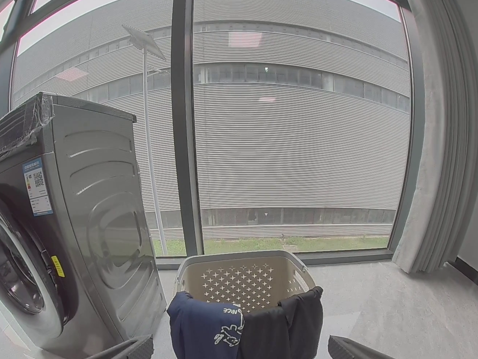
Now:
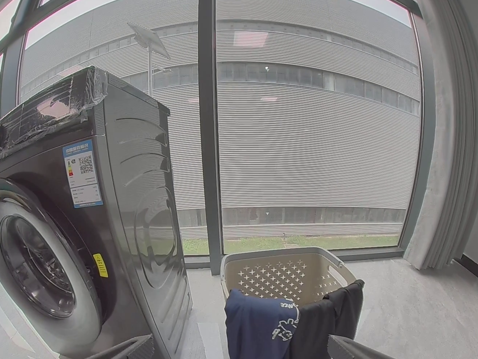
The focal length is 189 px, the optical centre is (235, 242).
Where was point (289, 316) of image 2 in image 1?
[231, 322]
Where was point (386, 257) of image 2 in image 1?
[374, 259]
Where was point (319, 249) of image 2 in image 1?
[285, 252]
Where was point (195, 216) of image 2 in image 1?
[175, 218]
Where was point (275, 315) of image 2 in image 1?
[216, 320]
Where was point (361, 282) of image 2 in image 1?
[318, 290]
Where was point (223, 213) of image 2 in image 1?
[202, 215]
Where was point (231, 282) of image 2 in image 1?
[194, 284]
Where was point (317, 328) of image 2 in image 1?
[268, 336]
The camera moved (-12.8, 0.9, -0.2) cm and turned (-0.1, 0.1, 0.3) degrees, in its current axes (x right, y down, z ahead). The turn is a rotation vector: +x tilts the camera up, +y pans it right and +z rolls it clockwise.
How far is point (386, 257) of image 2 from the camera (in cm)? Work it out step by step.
Match in image 1: (374, 259)
Lens distortion: too large to triangulate
Depth ≈ 121.4 cm
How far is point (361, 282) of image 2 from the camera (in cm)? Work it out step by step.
Match in image 1: (318, 290)
Lens distortion: too large to triangulate
Depth ≈ 44.7 cm
